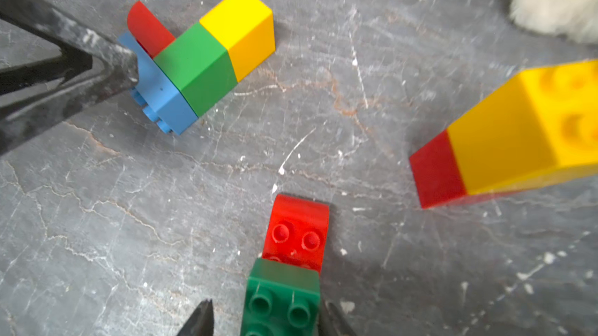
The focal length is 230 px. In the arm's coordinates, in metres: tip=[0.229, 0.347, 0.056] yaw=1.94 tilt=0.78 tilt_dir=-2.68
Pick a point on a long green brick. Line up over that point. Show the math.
Long green brick: pixel (278, 331)
Spot straight below the gripper: (270, 311)
Error right in the picture ≈ 0.004 m
Error up in the picture ≈ -0.007 m
Picture right, in the arm's axes = (cos(yaw), sin(yaw)) = (cos(1.94), sin(1.94)) = (-0.361, 0.933)
Picture up, in the arm's axes = (-sin(yaw), cos(yaw)) = (-0.933, -0.361)
Move = error right * picture right + error up * picture up = 0.004 * (-0.361, 0.933) + (-0.007) * (-0.933, -0.361) = (0.005, 0.006) m
Target = tip + move = (0.229, 0.347) + (0.005, 0.006) = (0.234, 0.353) m
Distance to move = sqrt(0.005^2 + 0.006^2) = 0.008 m
Lined up to begin with (within 0.02 m)? 0.008 < 0.02, so yes
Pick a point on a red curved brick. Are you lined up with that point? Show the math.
Red curved brick: pixel (296, 229)
Spot straight below the gripper: (270, 311)
Error right in the picture ≈ 0.012 m
Error up in the picture ≈ 0.033 m
Picture right, in the arm's axes = (cos(yaw), sin(yaw)) = (cos(1.94), sin(1.94)) = (-0.361, 0.933)
Picture up, in the arm's axes = (-sin(yaw), cos(yaw)) = (-0.933, -0.361)
Move = error right * picture right + error up * picture up = 0.012 * (-0.361, 0.933) + 0.033 * (-0.933, -0.361) = (-0.035, -0.001) m
Target = tip + move = (0.229, 0.347) + (-0.035, -0.001) = (0.194, 0.346) m
Distance to move = sqrt((-0.035)^2 + (-0.001)^2) = 0.035 m
Lined up (within 0.02 m)? 0.035 >= 0.02, so no
